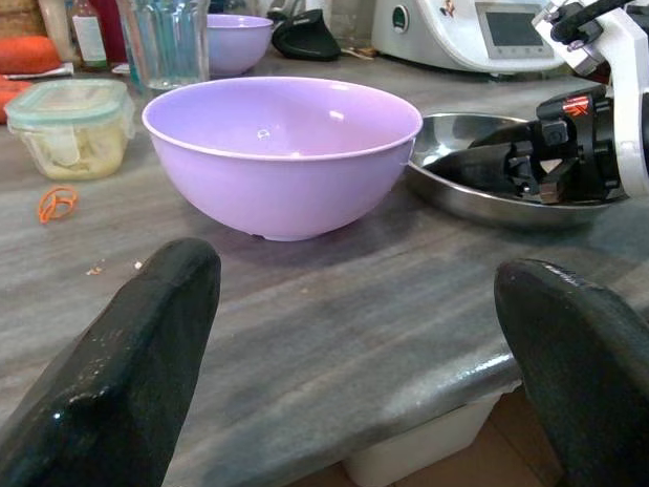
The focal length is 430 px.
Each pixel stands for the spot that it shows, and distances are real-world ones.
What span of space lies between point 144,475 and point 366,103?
0.243 m

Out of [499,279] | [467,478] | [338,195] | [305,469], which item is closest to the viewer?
[499,279]

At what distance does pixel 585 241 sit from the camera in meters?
0.227

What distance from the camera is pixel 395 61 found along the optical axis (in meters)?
0.661

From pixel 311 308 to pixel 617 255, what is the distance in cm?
16.2

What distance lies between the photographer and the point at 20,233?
0.223m

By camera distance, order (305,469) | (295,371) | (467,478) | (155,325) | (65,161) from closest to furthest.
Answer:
(155,325) → (305,469) → (295,371) → (65,161) → (467,478)

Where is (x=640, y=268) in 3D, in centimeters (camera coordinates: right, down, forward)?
(15.7, 1.2, 20.9)

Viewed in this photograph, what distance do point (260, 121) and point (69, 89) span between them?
0.138m

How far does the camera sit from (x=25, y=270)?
19.7 centimetres

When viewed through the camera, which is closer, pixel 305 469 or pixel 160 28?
pixel 305 469

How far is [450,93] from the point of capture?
0.497 meters

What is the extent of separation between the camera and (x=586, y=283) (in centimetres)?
7.8

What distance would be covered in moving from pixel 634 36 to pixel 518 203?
0.300ft

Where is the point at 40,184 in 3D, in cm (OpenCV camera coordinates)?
(-18.1, -3.8, 27.2)

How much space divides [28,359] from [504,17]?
650 millimetres

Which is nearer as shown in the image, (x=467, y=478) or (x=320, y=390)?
(x=320, y=390)

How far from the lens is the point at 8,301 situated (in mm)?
179

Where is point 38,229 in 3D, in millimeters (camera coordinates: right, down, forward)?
(-152, -8, 226)

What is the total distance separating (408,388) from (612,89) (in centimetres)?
19.2

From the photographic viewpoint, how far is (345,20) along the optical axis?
742 mm

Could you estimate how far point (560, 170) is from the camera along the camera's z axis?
21.9cm

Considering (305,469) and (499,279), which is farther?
(305,469)
